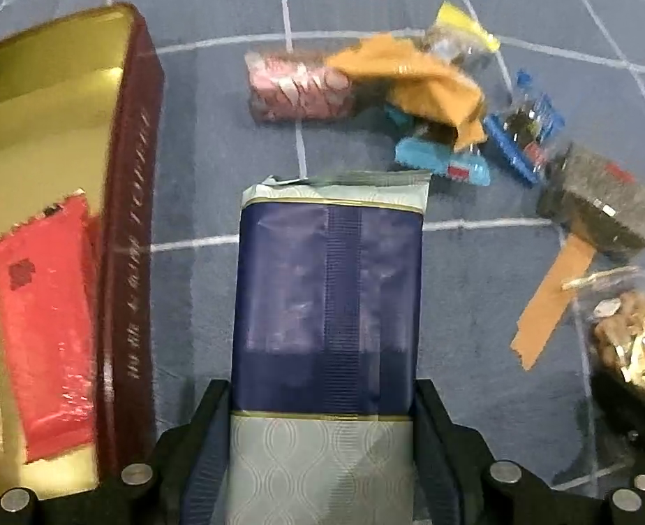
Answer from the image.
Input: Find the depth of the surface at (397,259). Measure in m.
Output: about 0.116m
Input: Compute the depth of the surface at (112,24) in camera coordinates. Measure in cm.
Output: about 17.8cm
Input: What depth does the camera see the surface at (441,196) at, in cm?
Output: about 19.2cm
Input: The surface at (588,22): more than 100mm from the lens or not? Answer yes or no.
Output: yes
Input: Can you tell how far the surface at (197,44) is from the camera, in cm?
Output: about 22.1cm
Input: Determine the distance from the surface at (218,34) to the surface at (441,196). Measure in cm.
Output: about 15.9cm
